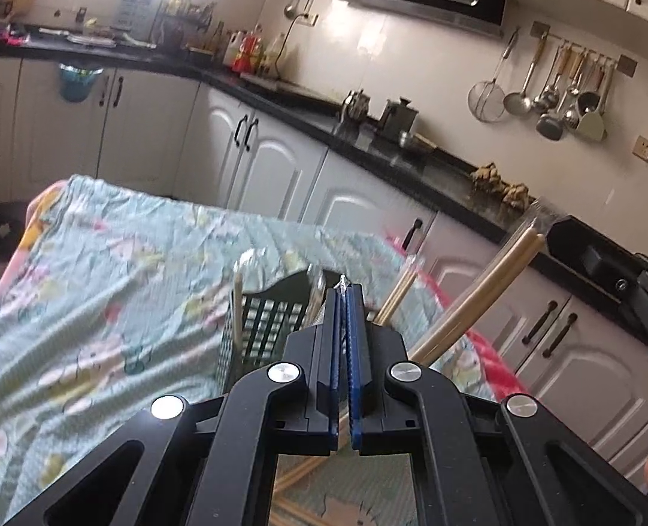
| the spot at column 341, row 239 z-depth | 82.4cm |
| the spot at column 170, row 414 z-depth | 6.8cm |
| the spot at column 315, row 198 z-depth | 111.7cm |
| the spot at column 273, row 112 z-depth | 115.8cm |
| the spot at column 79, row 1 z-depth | 116.2cm |
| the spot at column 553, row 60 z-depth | 100.1cm |
